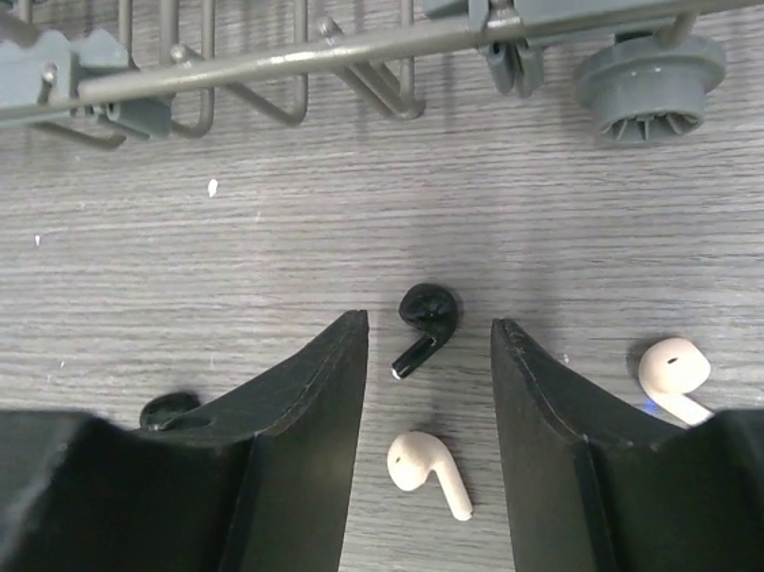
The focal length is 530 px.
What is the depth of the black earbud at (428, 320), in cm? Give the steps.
True span ≈ 2.4 cm
Edge pixels: (423, 362), (433, 284)
Apparent span = √((433 - 423)² + (362 - 284)²) = 79 px
Depth = focal length · true span / apparent span = 530 · 2.4 / 79 = 16.1 cm
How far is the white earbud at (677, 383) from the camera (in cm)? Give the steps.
True span ≈ 1.8 cm
Edge pixels: (658, 403), (705, 357)
Apparent span = √((705 - 658)² + (403 - 357)²) = 66 px
Depth = focal length · true span / apparent span = 530 · 1.8 / 66 = 14.5 cm
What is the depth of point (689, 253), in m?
0.151
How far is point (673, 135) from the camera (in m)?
0.139
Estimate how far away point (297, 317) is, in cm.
17.9
